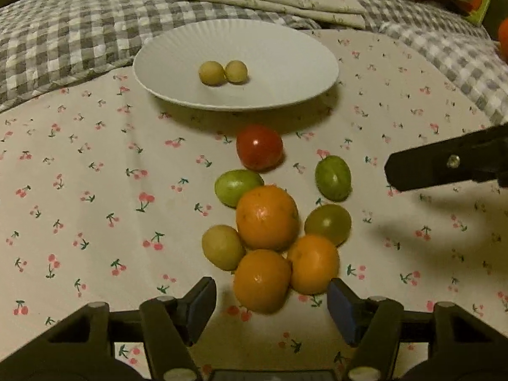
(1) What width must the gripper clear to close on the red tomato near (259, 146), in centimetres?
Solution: Around 3.7 cm.
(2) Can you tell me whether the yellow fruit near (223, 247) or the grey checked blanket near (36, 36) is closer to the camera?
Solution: The yellow fruit.
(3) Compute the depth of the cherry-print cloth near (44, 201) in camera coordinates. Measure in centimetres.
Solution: Around 20.9 cm.
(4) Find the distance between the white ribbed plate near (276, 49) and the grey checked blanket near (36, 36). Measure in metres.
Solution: Around 0.320 m.
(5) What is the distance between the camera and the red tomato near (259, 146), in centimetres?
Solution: Around 23.5 cm.
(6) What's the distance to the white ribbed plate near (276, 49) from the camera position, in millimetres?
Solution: Around 343 mm.
